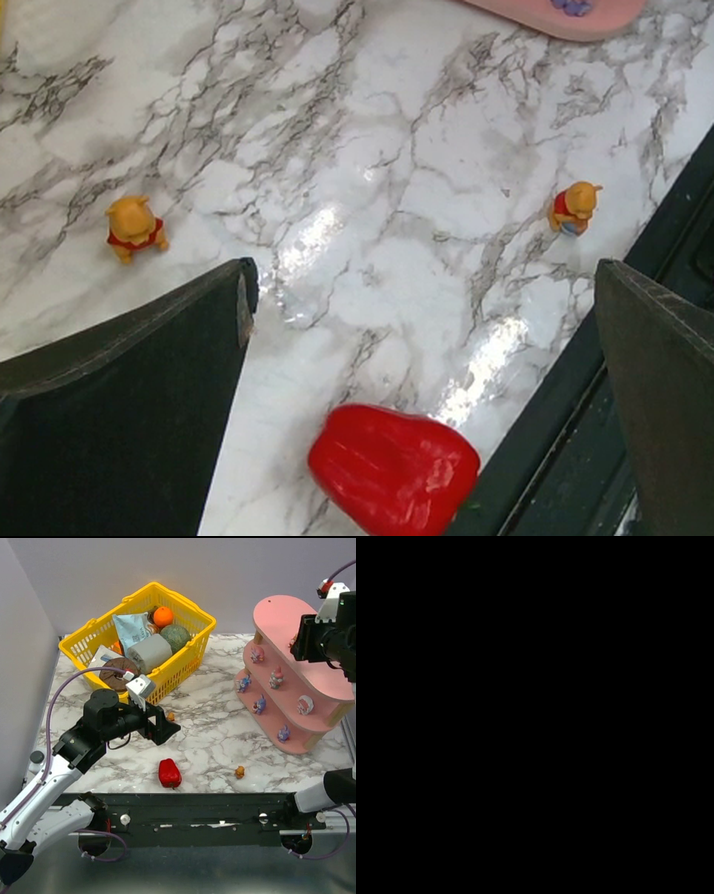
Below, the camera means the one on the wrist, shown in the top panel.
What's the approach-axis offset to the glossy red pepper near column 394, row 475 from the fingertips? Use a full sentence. The remaining forward travel before the fingers are even with the glossy red pepper near column 394, row 475 is 11 millimeters.
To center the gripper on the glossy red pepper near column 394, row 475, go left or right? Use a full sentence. In this image, the glossy red pepper near column 394, row 475 sits on the gripper's left.
